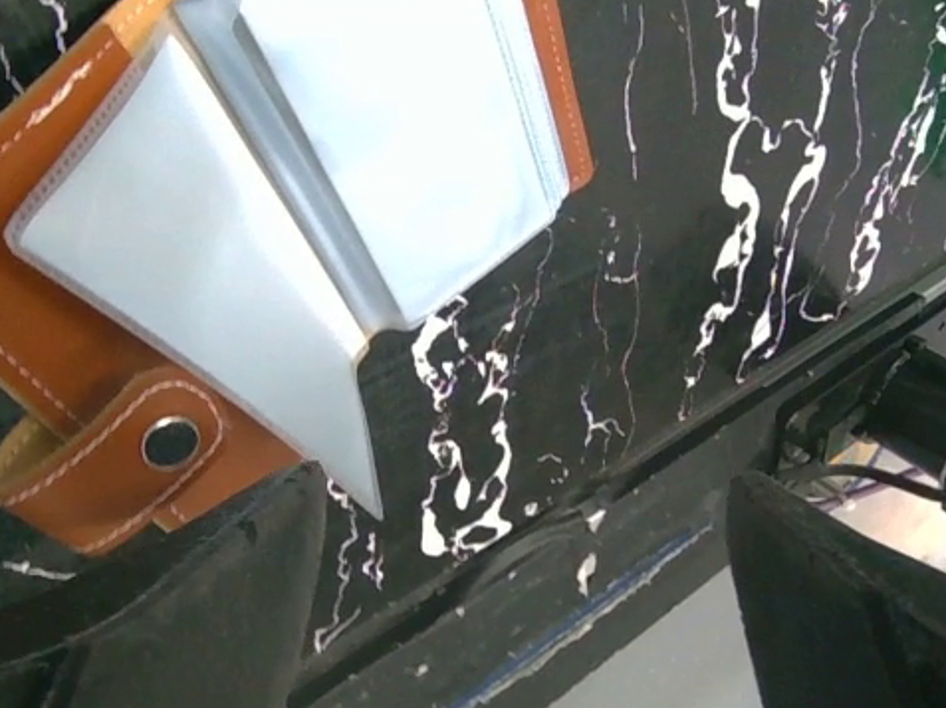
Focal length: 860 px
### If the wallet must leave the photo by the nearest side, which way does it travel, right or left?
left

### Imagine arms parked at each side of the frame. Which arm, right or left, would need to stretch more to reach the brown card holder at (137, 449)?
right

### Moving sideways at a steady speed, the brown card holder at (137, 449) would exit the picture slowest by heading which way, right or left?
right

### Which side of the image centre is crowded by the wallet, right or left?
left

